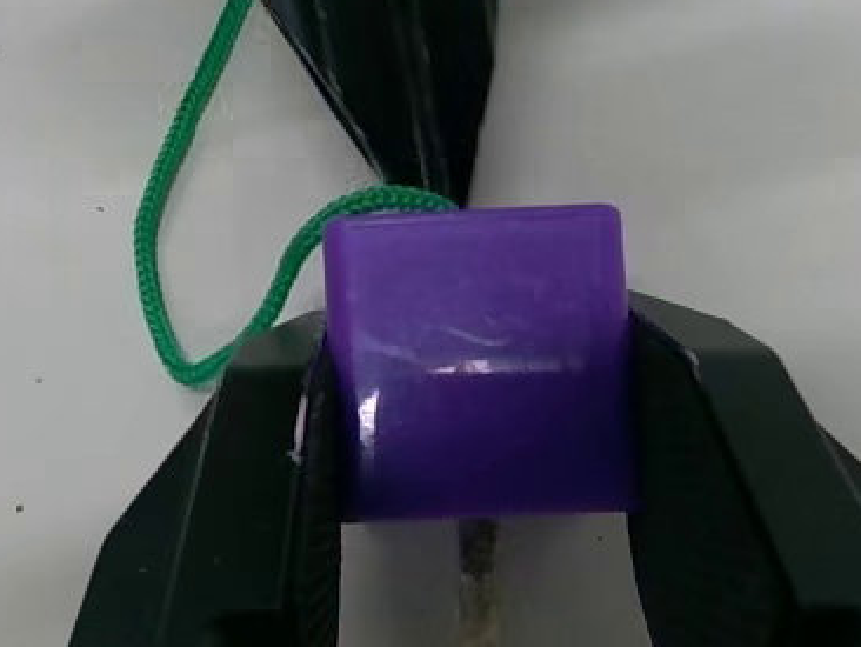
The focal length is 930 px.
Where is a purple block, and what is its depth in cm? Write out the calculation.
Position in the image: (478, 351)
Edge pixels: (473, 211), (488, 517)
Span in the image = √((488 - 473)² + (517 - 211)²) = 306 px
Physical span ≈ 2.8 cm
Depth = focal length × physical span / span in the image = 930 × 2.8 / 306 = 8.5 cm
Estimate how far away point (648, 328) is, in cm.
8.2
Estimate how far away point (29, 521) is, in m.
0.103
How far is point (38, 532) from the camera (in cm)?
10.3
